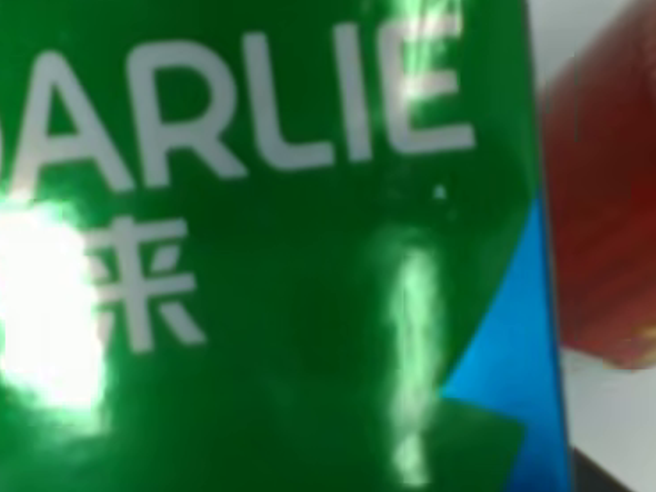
Kindly provide the distance between the spot at 642,142 and the spot at 564,0. Answer in inches. Format: JSON
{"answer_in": 5.2}
So how far away from us is the spot at 626,190 in this picture (inches)? Format: JSON
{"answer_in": 9.3}
how far away is the spot at 655,84 from the camera in this shot
Answer in inches. Format: JSON
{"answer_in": 8.7}
Not the pixel distance, the real one: how far is the spot at 626,190 from the spot at 655,84 (inches)? Format: JSON
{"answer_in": 1.0}
Distance of the spot at 648,293 from the lens (inches)? Format: JSON
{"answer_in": 10.0}
depth of the spot at 642,142
Answer in inches. Format: JSON
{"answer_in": 8.9}
How far away does the spot at 607,105 sit from the point where this was shot (inches)? Format: JSON
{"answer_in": 9.4}
